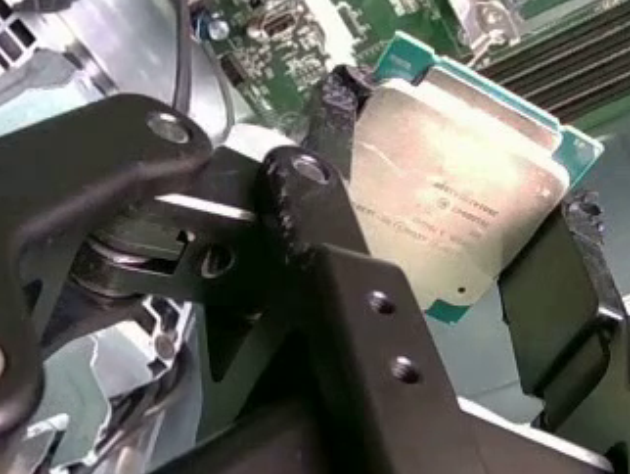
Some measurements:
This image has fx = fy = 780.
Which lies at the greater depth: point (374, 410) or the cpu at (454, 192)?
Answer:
cpu at (454, 192)
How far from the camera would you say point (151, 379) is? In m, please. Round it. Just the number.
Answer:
0.32
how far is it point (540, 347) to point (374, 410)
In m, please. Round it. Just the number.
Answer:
0.07
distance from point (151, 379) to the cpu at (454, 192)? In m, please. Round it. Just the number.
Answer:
0.21
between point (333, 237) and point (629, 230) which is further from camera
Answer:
point (629, 230)
